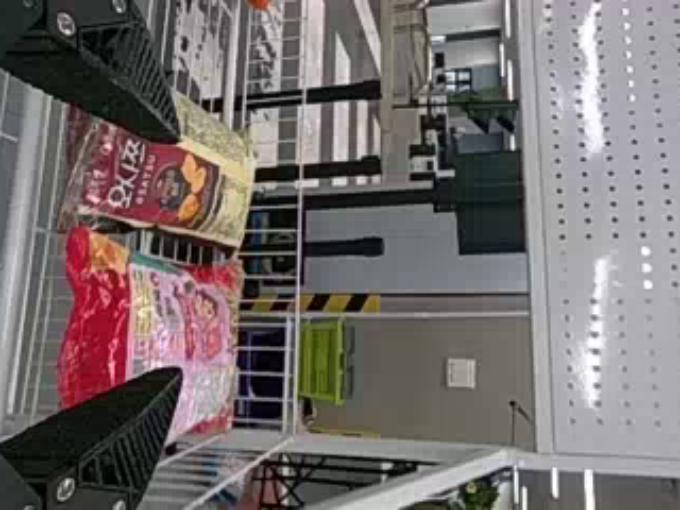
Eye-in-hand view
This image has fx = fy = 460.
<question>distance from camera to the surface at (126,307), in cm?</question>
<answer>32.0 cm</answer>
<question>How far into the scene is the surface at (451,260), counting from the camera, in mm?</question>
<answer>2104 mm</answer>
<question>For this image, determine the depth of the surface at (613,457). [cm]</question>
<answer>41.8 cm</answer>
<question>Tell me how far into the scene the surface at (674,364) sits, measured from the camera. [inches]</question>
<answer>16.4 in</answer>
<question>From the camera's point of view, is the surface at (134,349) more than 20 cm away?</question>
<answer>yep</answer>
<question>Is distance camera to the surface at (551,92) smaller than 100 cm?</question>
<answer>yep</answer>
